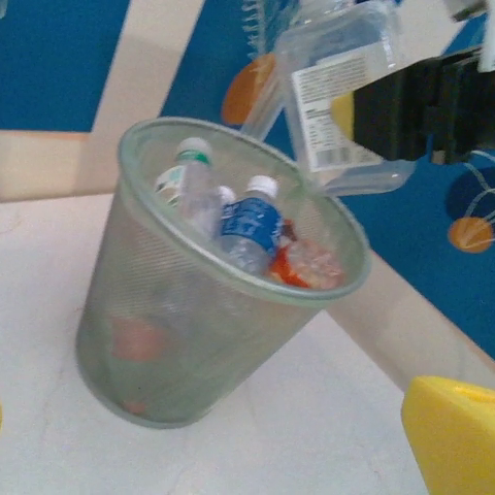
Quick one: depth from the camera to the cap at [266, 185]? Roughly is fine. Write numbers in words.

forty-two centimetres

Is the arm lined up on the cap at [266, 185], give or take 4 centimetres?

no

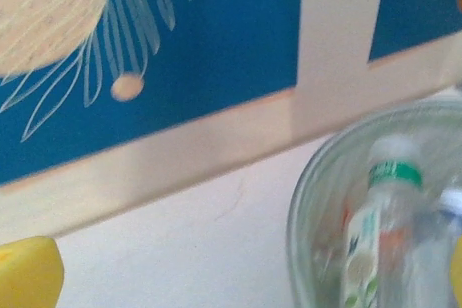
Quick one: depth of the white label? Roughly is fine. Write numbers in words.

twenty-three centimetres

